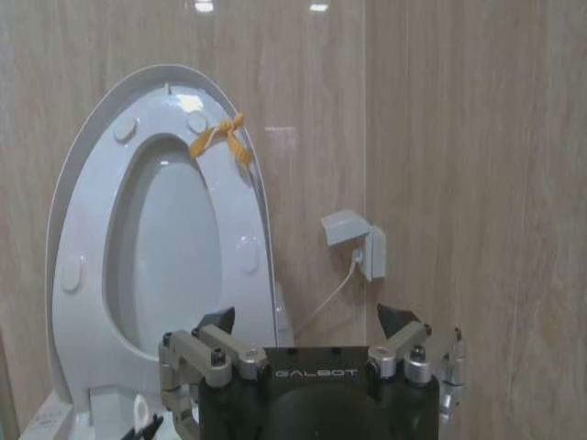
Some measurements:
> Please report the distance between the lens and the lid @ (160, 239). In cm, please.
Maybe 56.4 cm.
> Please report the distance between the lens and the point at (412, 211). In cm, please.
Maybe 58.8 cm.
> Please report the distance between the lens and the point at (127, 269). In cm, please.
Maybe 54.1 cm.
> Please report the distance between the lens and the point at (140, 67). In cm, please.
Maybe 77.8 cm.
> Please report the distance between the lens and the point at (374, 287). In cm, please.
Maybe 79.5 cm.
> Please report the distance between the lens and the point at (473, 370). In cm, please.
Maybe 41.8 cm.
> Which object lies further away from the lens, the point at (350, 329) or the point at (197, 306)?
The point at (350, 329) is deeper.
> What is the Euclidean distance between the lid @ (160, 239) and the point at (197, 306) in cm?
They're about 11.9 cm apart.
